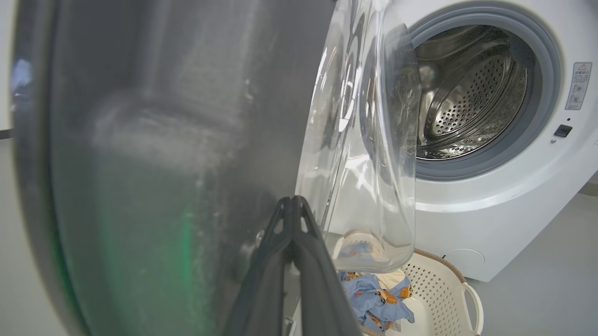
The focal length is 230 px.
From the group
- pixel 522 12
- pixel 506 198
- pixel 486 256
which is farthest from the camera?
pixel 486 256

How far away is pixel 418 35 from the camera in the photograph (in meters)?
0.367

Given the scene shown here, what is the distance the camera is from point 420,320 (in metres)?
0.510

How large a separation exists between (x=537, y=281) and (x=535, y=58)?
0.652 metres

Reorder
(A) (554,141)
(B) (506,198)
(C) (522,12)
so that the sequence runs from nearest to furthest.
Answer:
(C) (522,12) → (A) (554,141) → (B) (506,198)

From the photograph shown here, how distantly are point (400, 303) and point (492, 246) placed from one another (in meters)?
0.269

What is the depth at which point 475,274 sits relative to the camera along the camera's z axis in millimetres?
587

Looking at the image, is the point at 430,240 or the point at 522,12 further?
the point at 430,240

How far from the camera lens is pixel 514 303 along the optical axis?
1.847 ft

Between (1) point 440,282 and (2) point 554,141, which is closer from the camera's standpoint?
(2) point 554,141

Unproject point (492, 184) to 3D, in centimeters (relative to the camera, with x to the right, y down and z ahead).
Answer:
(40.4, 4.8, 46.8)

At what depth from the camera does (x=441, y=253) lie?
1.895ft

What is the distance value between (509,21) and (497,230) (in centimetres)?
42.3

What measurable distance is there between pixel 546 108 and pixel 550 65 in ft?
0.239

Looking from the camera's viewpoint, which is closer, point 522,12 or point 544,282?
point 522,12

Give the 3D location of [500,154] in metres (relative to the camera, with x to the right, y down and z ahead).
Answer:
(0.390, -0.014, 0.433)

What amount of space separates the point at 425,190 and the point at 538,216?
222 mm

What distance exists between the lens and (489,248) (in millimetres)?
529

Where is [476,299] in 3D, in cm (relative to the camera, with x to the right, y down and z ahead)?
(33.8, 26.1, 42.1)

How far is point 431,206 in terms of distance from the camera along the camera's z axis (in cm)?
53.0

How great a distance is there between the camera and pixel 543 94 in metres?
0.361

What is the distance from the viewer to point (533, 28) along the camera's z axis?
322 mm

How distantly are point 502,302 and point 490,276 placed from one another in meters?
0.071
